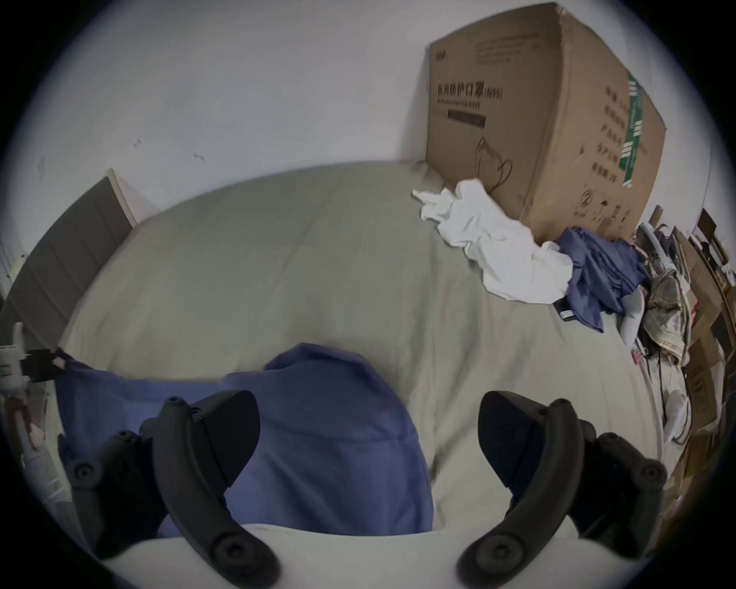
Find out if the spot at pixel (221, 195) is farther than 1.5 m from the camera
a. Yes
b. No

b

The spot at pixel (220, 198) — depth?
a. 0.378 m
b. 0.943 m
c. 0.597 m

c

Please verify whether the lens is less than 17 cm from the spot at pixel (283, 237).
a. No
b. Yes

a

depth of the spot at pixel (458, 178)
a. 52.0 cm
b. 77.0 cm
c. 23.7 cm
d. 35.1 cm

a

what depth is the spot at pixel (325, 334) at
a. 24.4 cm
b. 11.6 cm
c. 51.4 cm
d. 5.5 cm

a

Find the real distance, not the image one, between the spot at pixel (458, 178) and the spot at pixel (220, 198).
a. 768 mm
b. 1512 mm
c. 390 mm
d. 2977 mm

a

